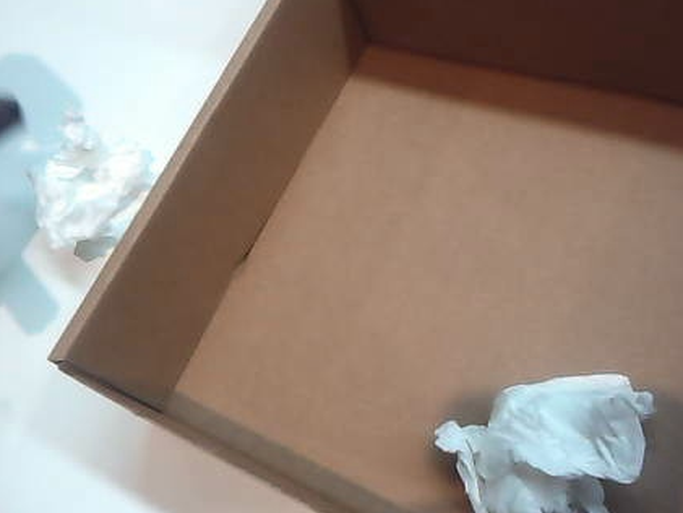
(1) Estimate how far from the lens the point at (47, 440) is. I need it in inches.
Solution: Depth: 11.7 inches.
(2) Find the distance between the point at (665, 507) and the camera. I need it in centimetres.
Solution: 21.1 centimetres or so.
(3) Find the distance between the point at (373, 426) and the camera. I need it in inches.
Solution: 9.9 inches or so.
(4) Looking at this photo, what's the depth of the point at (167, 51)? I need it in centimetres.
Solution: Somewhere near 37.4 centimetres.
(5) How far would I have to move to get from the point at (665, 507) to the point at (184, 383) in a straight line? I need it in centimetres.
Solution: That's roughly 17.3 centimetres.
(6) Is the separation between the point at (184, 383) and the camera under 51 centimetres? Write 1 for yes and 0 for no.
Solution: 1
